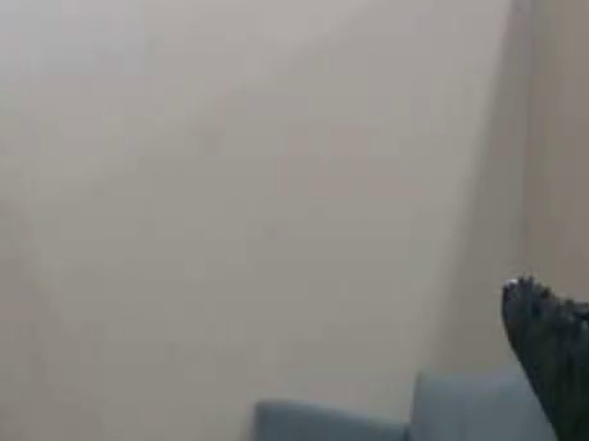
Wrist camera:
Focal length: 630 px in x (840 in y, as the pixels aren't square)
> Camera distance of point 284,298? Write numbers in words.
one hundred ninety-five centimetres
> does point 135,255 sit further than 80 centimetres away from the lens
yes
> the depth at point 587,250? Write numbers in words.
one hundred seventy-eight centimetres
